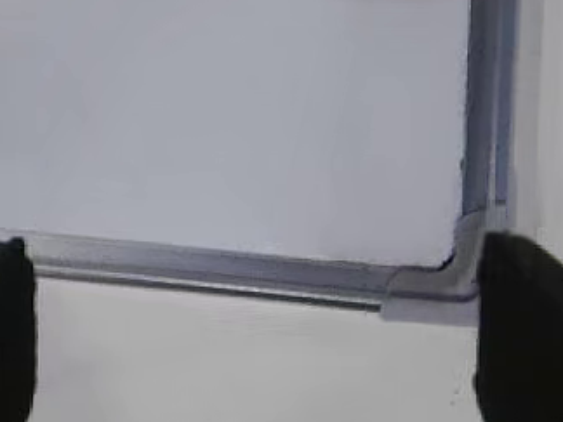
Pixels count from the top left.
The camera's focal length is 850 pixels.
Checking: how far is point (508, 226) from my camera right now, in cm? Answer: 34.2
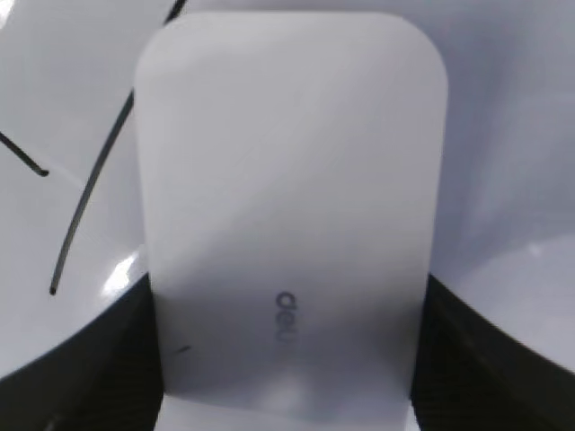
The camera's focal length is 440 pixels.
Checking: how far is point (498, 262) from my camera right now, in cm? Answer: 14.6
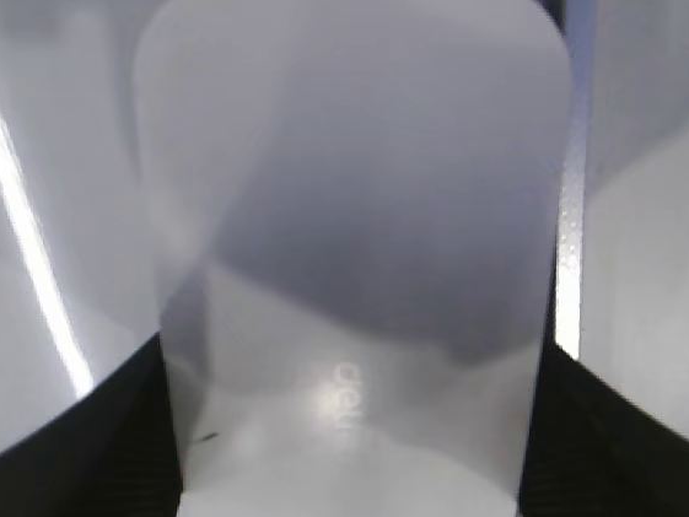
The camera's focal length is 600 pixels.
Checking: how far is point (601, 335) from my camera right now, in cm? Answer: 14.9
